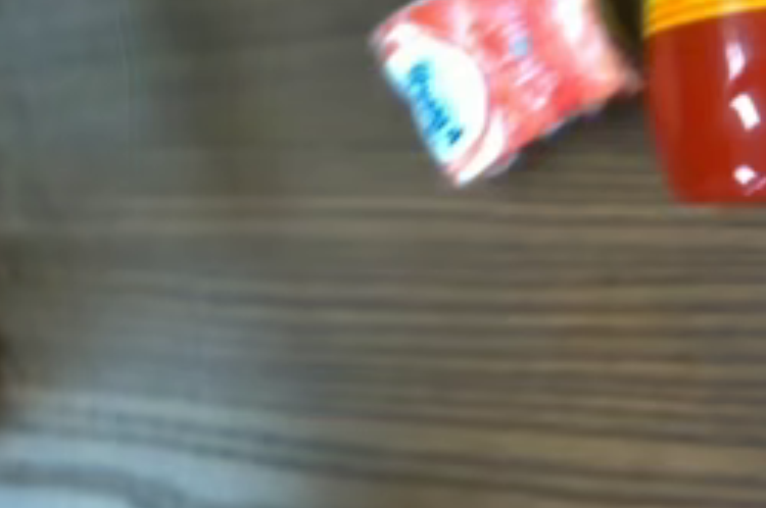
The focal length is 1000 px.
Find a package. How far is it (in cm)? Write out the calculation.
Position in the image: (500, 50)
Edges: (412, 111), (600, 0)
Apparent size = sqrt((600 - 412)^2 + (111 - 0)^2) = 218 px
Physical size: about 6.3 cm
Depth = focal length * physical size / apparent size = 1000 * 6.3 / 218 = 28.9 cm
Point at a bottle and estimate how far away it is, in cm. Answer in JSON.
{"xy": [764, 38], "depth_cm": 25.9}
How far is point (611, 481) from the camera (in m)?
0.337
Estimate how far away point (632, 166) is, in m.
0.323
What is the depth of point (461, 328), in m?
0.341
